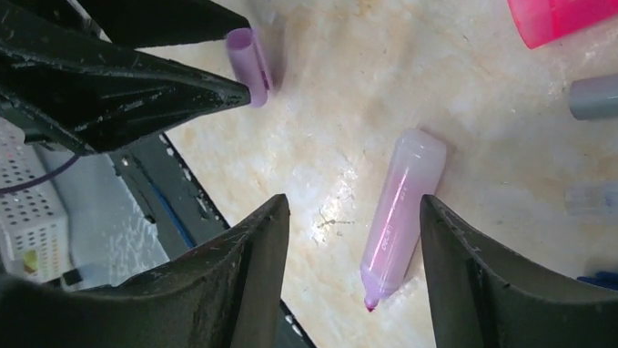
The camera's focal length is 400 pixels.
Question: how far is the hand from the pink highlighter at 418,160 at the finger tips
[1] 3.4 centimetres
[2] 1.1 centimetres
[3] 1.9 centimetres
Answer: [1]

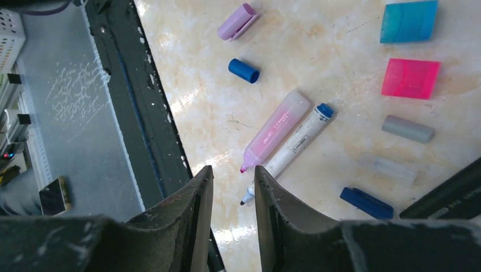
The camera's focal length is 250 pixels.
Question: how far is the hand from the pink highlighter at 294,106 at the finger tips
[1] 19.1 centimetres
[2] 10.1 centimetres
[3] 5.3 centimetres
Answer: [2]

